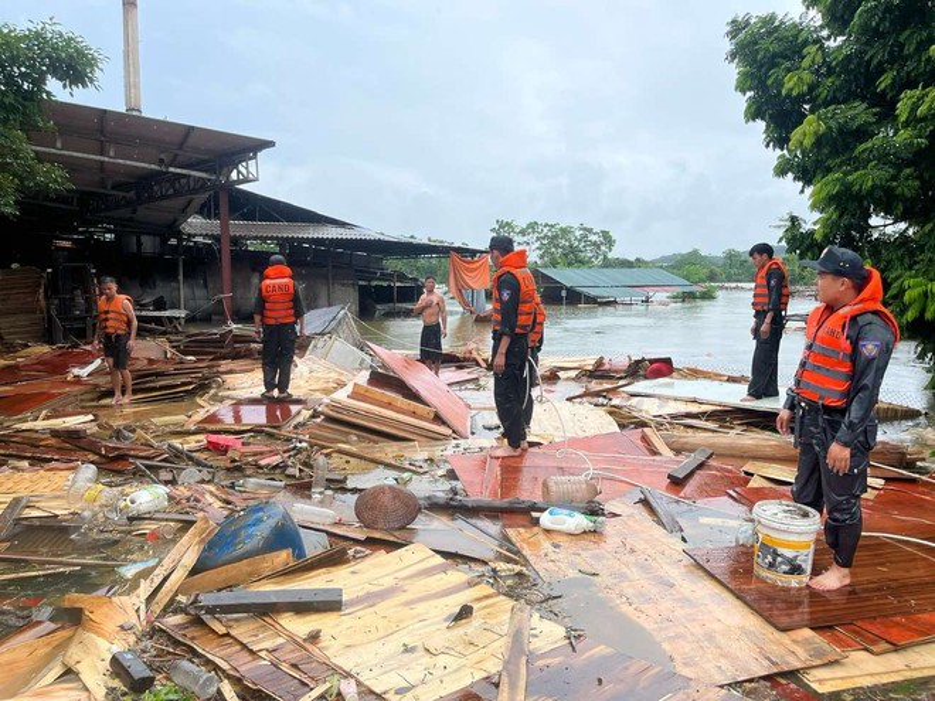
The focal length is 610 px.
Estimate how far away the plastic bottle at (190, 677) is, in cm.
251.8
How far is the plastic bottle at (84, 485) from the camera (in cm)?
504.7
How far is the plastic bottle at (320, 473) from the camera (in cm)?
522.1
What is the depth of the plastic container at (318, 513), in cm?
440.2
